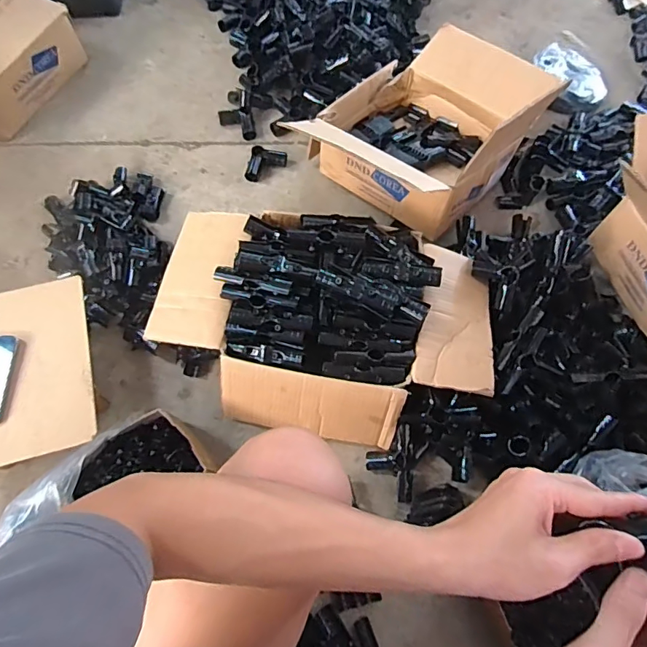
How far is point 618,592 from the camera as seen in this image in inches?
12.06

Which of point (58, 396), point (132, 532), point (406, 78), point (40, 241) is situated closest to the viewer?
point (132, 532)

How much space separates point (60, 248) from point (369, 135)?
0.681 meters

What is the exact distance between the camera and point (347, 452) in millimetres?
820

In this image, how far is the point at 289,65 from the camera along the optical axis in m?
1.117

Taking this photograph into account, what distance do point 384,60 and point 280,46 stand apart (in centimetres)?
25.2

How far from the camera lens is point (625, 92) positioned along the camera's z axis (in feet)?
4.011

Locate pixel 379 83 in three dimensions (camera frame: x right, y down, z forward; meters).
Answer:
(0.124, -0.534, 1.040)

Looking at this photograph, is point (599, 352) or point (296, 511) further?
point (599, 352)

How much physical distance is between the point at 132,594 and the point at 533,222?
3.388ft

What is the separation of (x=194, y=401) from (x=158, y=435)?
0.101m

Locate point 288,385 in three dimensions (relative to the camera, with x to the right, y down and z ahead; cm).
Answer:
(-5.7, 10.2, 77.1)

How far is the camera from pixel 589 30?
1350mm

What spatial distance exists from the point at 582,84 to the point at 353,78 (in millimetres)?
567

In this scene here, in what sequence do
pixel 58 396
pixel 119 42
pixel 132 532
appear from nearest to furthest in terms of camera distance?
pixel 132 532 < pixel 58 396 < pixel 119 42

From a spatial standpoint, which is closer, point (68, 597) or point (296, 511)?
point (68, 597)

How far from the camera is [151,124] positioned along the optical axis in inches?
44.19

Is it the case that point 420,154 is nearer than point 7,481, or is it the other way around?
point 7,481

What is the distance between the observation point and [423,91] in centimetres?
109.0

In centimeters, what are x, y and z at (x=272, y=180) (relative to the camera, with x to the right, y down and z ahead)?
(-11.5, -32.5, 106.3)

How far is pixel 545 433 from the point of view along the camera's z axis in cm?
74.1

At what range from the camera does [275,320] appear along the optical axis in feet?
2.433

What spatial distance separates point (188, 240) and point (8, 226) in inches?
17.84
